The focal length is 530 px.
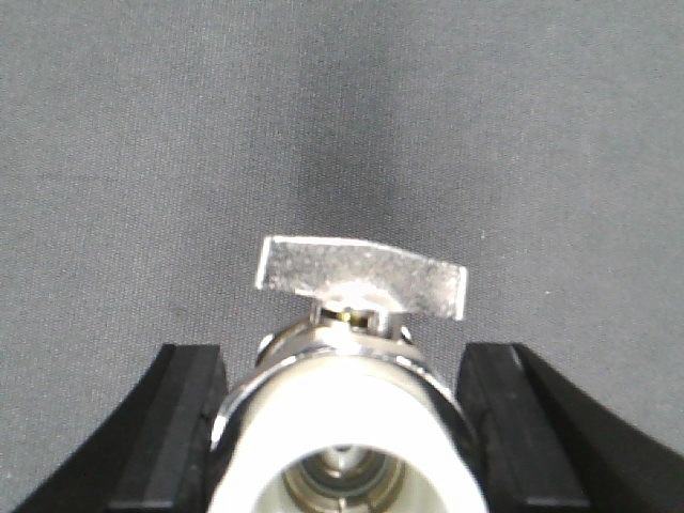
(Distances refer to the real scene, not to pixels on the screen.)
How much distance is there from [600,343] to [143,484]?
291 millimetres

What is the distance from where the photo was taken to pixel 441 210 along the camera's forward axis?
312 millimetres

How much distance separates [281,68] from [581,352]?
0.241 m

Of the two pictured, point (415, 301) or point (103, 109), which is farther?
point (103, 109)

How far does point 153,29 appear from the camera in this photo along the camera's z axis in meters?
0.317

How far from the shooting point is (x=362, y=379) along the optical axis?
0.091m

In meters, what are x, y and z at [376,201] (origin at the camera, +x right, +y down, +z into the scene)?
(0.021, -0.022, 0.312)

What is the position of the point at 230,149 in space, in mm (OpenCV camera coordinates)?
(-65, -53, 312)

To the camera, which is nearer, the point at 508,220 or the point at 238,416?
the point at 238,416

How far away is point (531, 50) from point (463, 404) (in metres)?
0.284

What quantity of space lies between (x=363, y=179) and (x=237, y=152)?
7.6 centimetres

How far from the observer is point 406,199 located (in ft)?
1.025

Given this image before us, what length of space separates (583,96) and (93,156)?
0.293m

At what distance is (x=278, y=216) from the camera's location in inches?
12.17

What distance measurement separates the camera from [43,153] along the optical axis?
304 millimetres

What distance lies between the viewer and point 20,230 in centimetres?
29.9

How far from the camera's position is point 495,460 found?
0.083 m

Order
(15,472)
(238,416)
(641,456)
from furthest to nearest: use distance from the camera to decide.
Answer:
(15,472) > (238,416) > (641,456)

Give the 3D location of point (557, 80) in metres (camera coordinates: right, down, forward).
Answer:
(0.132, -0.097, 0.325)

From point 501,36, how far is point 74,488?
0.329 m

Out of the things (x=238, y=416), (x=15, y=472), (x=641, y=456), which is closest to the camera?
(x=641, y=456)

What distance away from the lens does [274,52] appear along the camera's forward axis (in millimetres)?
320
